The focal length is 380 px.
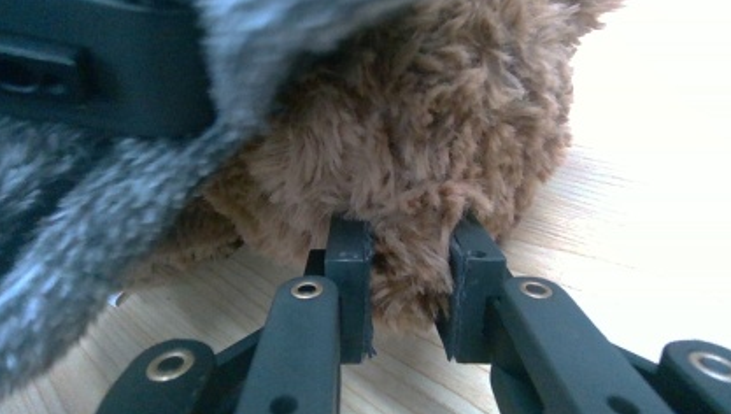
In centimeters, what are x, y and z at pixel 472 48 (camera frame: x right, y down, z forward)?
(2.2, -3.2, 7.7)

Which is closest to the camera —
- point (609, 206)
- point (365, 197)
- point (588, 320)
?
point (588, 320)

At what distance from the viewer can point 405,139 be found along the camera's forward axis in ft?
0.260

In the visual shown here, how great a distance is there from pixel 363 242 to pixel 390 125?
0.025 metres

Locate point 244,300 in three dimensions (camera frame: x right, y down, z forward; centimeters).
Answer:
(-5.3, 4.1, 16.6)

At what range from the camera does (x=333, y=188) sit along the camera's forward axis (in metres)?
0.082

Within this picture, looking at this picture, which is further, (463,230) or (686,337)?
(686,337)

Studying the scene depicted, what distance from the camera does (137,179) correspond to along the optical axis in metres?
0.082

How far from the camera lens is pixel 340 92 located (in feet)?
0.251

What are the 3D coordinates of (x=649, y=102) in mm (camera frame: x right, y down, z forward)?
(121, -44, 161)

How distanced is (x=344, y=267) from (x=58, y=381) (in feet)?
0.600

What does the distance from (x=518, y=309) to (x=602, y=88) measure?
6.21 inches

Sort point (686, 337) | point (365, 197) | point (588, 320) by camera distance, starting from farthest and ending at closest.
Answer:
point (686, 337) > point (365, 197) > point (588, 320)

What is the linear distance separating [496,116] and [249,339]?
0.067m

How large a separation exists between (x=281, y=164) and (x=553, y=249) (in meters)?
0.102

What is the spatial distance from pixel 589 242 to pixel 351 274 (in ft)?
0.326

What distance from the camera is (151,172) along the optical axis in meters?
0.083

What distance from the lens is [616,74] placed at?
0.583 feet

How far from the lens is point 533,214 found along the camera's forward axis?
145mm

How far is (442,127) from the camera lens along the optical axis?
0.261 ft

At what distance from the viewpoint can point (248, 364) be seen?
62mm

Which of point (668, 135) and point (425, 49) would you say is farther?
point (668, 135)

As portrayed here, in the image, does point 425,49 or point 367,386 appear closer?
point 425,49
